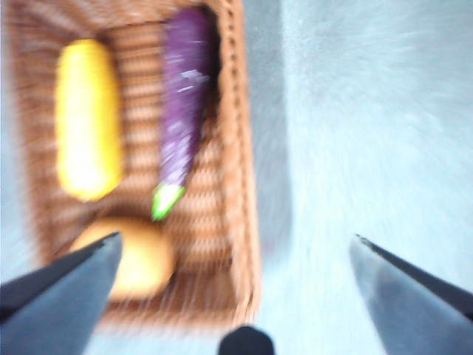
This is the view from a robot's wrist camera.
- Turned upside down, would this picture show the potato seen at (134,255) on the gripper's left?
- No.
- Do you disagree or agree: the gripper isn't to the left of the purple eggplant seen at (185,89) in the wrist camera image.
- Agree.
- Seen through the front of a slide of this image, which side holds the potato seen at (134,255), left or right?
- Left.
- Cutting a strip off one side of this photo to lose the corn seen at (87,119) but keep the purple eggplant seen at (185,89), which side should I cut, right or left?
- Left.
